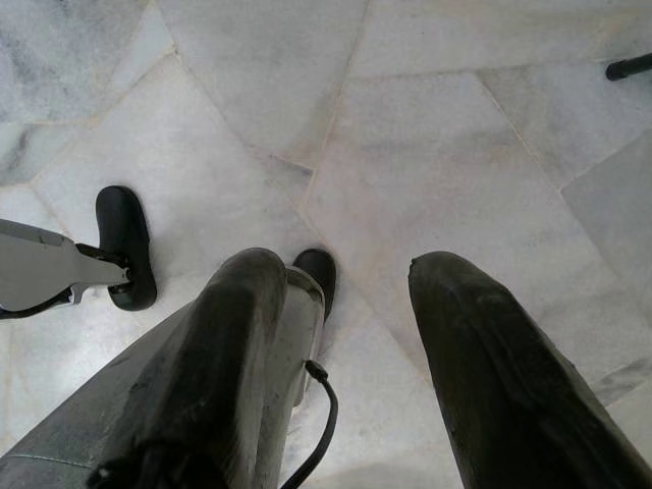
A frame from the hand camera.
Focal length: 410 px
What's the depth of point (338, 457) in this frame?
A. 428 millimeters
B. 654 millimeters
B. 654 millimeters
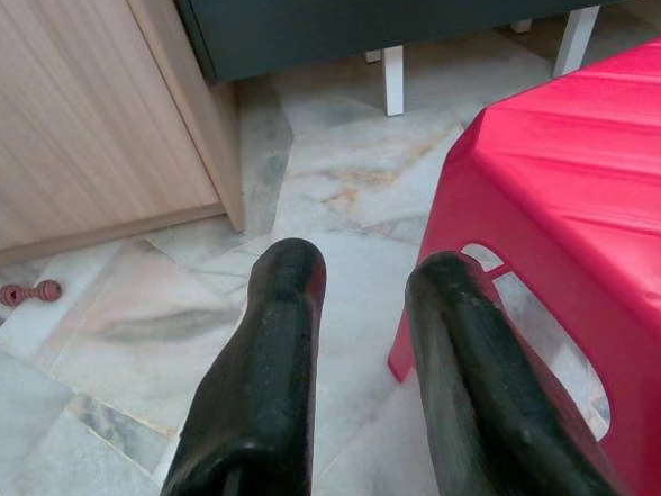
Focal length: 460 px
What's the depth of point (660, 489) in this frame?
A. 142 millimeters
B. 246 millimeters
B. 246 millimeters
